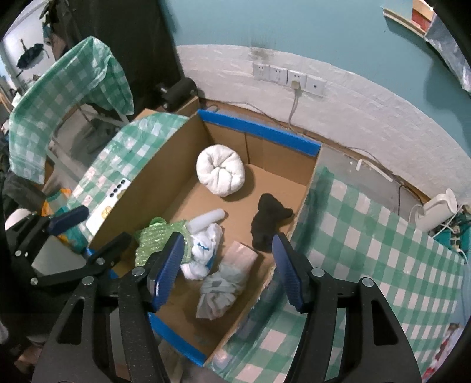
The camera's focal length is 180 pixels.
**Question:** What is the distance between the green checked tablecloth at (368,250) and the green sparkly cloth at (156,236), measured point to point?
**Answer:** 371 mm.

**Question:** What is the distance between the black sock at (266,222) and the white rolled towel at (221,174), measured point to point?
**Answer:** 106 mm.

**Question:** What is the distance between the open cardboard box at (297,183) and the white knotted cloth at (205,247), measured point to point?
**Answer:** 199 mm.

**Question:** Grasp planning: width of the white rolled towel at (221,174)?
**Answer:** 78 mm.

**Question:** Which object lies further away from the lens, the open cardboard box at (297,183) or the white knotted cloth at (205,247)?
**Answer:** The open cardboard box.

